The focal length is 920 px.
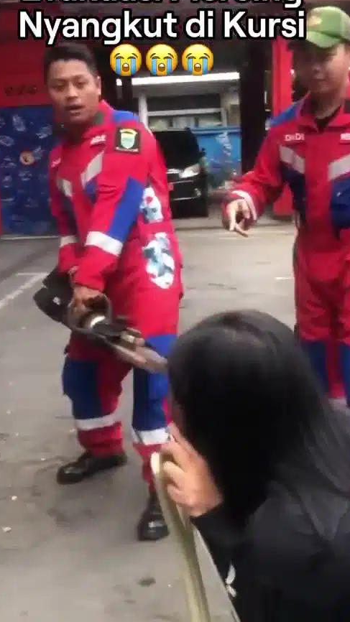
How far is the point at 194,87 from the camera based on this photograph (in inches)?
1012

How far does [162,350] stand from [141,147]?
2.44 feet

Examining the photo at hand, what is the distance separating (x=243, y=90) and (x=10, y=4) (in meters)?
6.13

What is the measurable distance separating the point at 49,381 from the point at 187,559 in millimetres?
3989

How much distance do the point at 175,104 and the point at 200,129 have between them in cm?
327

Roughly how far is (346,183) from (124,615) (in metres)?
1.60

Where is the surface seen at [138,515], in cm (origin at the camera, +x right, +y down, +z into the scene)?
(-14, 81, 362)

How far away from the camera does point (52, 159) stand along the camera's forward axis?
143 inches

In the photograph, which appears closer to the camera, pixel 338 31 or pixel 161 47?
pixel 338 31

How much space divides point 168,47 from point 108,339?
1425 cm

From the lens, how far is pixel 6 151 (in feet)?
47.0

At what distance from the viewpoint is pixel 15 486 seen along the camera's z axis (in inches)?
157

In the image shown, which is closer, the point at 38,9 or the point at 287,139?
the point at 287,139

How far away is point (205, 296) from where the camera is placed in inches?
332

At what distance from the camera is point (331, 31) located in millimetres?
3050

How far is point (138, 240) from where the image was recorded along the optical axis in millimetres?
3426

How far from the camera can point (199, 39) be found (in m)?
15.9

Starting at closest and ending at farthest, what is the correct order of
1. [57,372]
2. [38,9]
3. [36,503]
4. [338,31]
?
1. [338,31]
2. [36,503]
3. [57,372]
4. [38,9]

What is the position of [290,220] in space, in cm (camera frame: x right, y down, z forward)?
(183, -143, 1467)

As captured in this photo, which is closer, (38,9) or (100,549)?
(100,549)

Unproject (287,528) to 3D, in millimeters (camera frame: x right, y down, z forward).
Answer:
(173, 335, 1419)

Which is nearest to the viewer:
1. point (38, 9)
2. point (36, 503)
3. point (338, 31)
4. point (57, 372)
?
point (338, 31)

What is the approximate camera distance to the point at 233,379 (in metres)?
1.40
